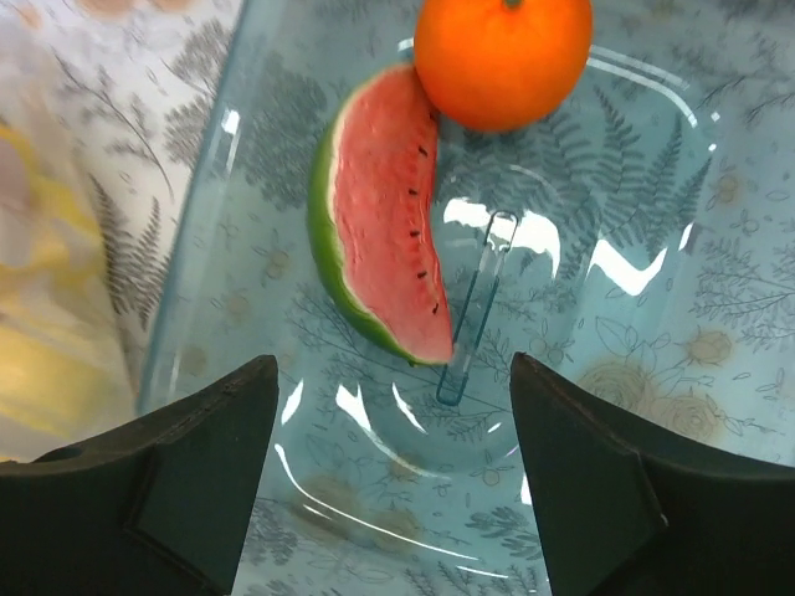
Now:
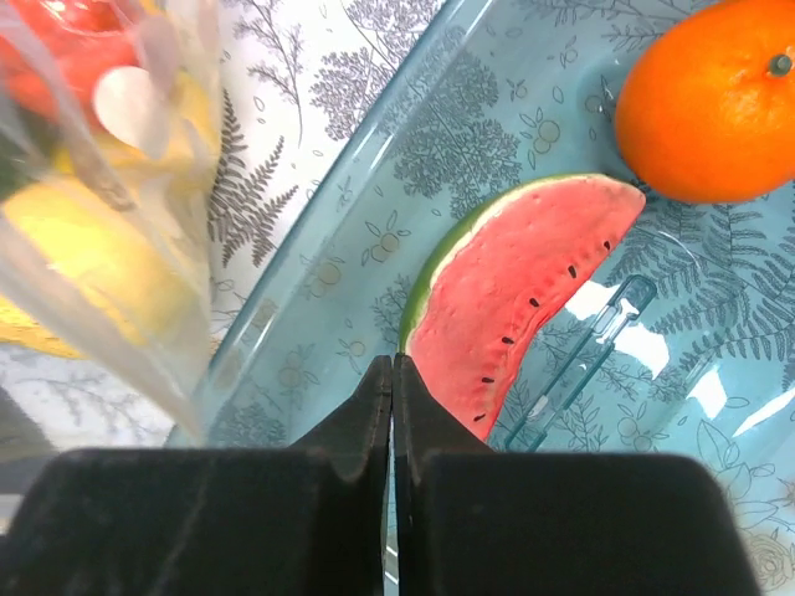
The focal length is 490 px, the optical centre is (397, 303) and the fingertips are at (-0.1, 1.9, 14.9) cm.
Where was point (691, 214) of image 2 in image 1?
[523, 144]
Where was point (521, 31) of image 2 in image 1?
[326, 38]
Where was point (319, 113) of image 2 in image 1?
[180, 167]
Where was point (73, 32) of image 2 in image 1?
out of view
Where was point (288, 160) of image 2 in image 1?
[167, 217]
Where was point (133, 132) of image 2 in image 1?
out of view
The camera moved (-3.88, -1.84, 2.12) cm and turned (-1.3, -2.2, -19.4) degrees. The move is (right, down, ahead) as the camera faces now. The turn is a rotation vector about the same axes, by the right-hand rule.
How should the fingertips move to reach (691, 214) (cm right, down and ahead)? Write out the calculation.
Match in image 1: (523, 144)
Lens distortion: small
Corrected for the turn = (523, 144) rotated by (1.3, 2.2, 19.4) degrees = (593, 185)
Disparity in x = 593 - 691 = -98 px
Pixels from centre = 593 - 397 = 196 px
Depth = (focal length * move right - pixels from centre * move ahead) / disparity = (490 * (-3.88) - 196 * 2.12) / (-98) = (-1901.2 - 415.52) / (-98) = -2316.72 / (-98) = 23.6 cm
Right of the camera: about 14.3 cm
Down from the camera: about -4.4 cm
Offset = (right, down, depth) - fingertips = (14.3, -4.4, 23.6) - (-0.1, 1.9, 14.9) = (14.4, -6.3, 8.7) cm
Is that point where the fingertips would close? no
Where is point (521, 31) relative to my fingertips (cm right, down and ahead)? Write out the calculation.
Match in image 1: (326, 38)
Lens distortion: small
Corrected for the turn = (326, 38) rotated by (1.3, 2.2, 19.4) degrees = (439, 18)
Disparity in x = 439 - 521 = -82 px
Pixels from centre = 439 - 397 = 42 px
Depth = (focal length * move right - pixels from centre * move ahead) / disparity = (490 * (-3.88) - 42 * 2.12) / (-82) = (-1901.2 - 89.04) / (-82) = -1990.24 / (-82) = 24.3 cm
Right of the camera: about 6.2 cm
Down from the camera: about -13.7 cm
Offset = (right, down, depth) - fingertips = (6.2, -13.7, 24.3) - (-0.1, 1.9, 14.9) = (6.3, -15.6, 9.4) cm
Is that point where the fingertips would close? no
